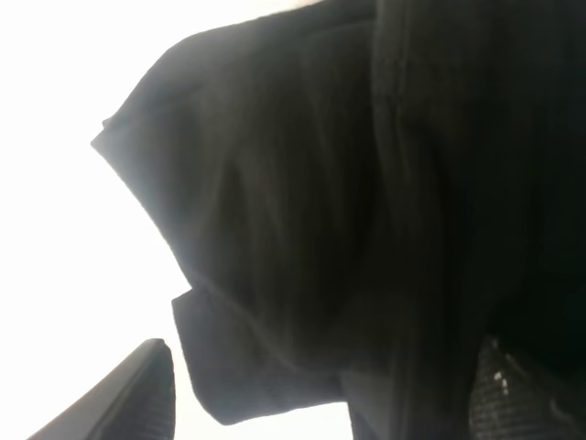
Find the real distance, not the image one, between the spot at <120, 328> and the spot at <19, 145>. -> 0.08 metres.
How far does the camera sit from the spot at <143, 290>? -> 0.21 metres.
How much distance separates the camera from the spot at <89, 349>? -> 0.23 metres.
Give me the depth of the spot at <74, 210>. -> 0.21 metres.
Where along the depth axis is the spot at <36, 357>, counting from the camera? -> 0.24 metres.
The spot at <120, 328> is less than 0.6 metres from camera, true? True or false? -> True.
How far does the camera sit from the spot at <19, 145>? -> 0.20 metres.
What's the camera's distance to the spot at <83, 207>? -> 0.20 metres.
